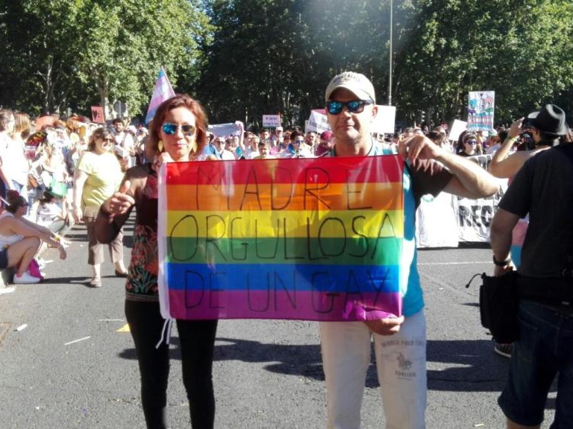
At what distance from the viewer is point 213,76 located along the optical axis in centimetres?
5055

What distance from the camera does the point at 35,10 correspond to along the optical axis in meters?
33.9

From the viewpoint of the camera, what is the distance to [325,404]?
4.32 metres

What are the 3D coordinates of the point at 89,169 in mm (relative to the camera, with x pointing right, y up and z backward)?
(-2275, 522, -8072)

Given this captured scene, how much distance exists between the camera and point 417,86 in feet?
147

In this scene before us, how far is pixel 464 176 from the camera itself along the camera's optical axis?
263cm

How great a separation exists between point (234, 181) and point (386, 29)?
1575 inches

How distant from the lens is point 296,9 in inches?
1719

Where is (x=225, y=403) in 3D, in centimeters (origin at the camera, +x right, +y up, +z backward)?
(-38, -119, -440)

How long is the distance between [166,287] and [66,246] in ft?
27.5

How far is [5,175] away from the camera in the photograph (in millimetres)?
9462

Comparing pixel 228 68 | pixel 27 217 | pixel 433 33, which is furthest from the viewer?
pixel 228 68

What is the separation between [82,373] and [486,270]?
573 centimetres

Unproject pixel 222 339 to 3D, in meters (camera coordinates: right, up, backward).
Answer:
(-0.53, -1.04, -5.81)

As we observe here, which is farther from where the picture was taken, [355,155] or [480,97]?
[480,97]

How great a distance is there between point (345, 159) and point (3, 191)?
8054mm

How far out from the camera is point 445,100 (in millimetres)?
45893

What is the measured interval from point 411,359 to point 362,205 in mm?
638

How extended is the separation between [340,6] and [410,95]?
8.03 m

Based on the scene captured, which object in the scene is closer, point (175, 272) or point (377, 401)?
point (175, 272)

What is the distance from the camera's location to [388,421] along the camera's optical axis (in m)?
2.77

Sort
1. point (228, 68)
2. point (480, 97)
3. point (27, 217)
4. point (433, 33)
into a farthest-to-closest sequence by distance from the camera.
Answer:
1. point (228, 68)
2. point (433, 33)
3. point (480, 97)
4. point (27, 217)
